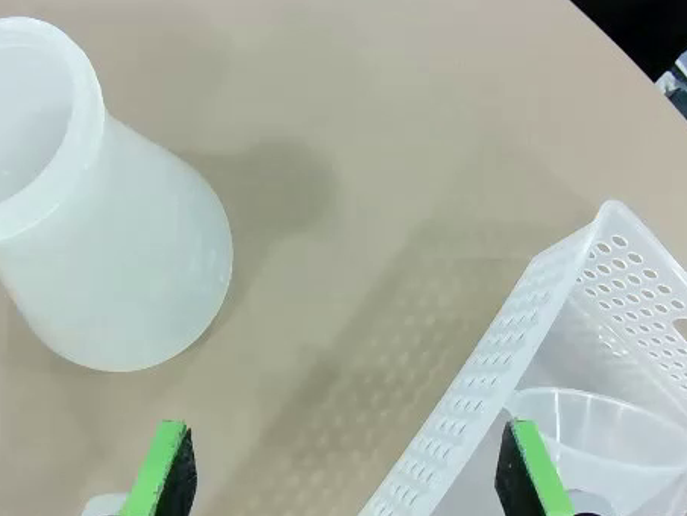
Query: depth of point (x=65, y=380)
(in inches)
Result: ~9.2 inches.
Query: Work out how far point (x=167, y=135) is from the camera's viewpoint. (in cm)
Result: ~26.0 centimetres.
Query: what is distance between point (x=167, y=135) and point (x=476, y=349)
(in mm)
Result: ~188 millimetres.
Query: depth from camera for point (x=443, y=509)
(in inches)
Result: ~10.2 inches.
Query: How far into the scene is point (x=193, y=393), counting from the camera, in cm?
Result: ~24.5 centimetres.
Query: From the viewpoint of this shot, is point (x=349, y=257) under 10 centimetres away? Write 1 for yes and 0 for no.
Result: 0
